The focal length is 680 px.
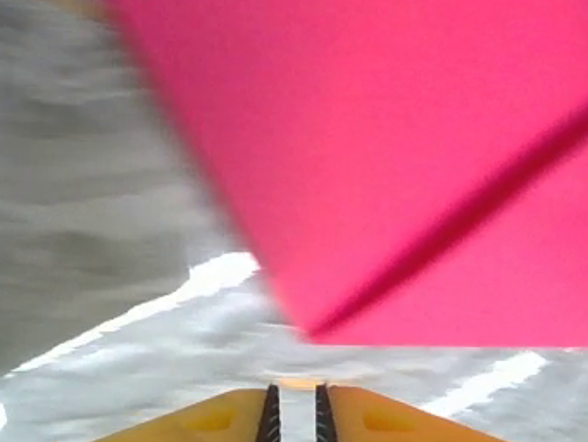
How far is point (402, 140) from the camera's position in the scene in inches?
4.92

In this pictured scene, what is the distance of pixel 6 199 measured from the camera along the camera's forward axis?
0.313ft

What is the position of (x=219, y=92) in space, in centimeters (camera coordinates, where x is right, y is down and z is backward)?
(-1.2, -2.0, -10.5)

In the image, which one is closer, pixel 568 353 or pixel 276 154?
pixel 276 154

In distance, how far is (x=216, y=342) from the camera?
0.12m

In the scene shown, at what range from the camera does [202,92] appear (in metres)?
0.10

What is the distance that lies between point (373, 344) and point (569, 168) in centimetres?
5.8

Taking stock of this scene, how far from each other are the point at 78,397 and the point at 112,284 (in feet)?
0.07

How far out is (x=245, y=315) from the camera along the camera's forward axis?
12.1 centimetres

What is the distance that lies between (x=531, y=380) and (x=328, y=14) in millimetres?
105

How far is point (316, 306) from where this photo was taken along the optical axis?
0.13m

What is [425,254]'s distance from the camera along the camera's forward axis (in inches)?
5.35

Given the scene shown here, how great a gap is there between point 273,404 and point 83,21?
57mm

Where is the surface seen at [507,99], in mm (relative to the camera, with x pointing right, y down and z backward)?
(43, -24, -134)

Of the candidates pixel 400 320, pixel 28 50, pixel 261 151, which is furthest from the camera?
pixel 400 320

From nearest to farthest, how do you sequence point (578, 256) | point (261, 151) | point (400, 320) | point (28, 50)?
point (28, 50) → point (261, 151) → point (400, 320) → point (578, 256)

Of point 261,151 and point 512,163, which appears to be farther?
point 512,163

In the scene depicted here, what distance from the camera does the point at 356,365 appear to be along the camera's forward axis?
137 millimetres

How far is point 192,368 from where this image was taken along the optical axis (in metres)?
0.12

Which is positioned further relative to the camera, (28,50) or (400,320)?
(400,320)

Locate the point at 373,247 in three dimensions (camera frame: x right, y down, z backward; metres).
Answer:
(0.015, 0.005, -0.130)

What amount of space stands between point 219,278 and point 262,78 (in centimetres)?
3.5

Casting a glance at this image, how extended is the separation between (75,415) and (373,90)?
74 mm
